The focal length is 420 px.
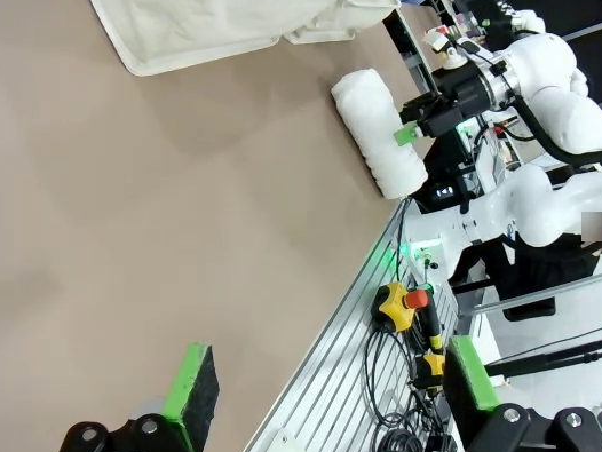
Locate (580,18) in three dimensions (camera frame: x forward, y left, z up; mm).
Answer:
(3197, -2834, 2167)

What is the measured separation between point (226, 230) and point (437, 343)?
746 millimetres

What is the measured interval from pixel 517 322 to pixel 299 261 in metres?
2.853

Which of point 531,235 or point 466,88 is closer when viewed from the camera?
point 466,88

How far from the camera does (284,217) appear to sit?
0.460m

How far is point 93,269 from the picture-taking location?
27.1 cm

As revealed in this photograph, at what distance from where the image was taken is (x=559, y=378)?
7.113 ft

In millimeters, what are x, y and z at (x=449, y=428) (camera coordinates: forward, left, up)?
(891, -360, -498)

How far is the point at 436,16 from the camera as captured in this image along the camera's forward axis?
8.287 ft

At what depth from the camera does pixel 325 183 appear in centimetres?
54.9

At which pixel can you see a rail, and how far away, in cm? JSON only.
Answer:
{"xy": [349, 346], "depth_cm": 73.5}

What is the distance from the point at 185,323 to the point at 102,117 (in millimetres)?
182

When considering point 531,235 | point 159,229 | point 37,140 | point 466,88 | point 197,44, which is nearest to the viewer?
point 37,140

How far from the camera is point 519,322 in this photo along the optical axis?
2.722 m

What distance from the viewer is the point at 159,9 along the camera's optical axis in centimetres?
30.5

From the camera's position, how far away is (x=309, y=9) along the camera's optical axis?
44.9 cm

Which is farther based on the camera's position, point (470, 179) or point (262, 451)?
point (470, 179)

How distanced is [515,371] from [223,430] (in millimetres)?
606
